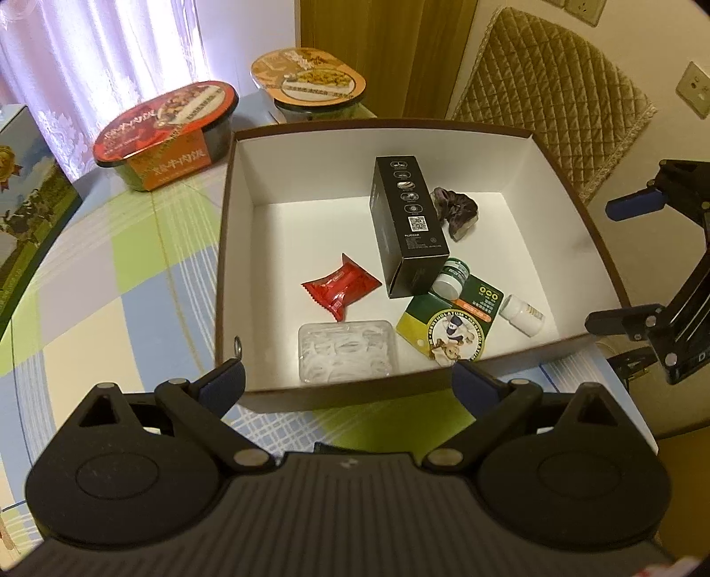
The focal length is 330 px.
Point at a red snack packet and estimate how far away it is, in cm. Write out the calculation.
Position in the image: (340, 286)
Opposite edges: (319, 304), (361, 267)
Apparent span = √((361 - 319)² + (304 - 267)²) = 56 px
Actual span ≈ 5.6 cm
Depth = focal length × actual span / apparent span = 330 × 5.6 / 56 = 33.0 cm
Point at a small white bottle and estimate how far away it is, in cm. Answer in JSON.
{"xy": [524, 313], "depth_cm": 30.5}
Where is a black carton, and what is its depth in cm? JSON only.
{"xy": [406, 231], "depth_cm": 27.7}
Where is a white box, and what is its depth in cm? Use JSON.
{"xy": [466, 147], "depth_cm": 33.5}
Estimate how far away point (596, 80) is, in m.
0.423
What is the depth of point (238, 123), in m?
0.461
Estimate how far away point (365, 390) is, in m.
0.211
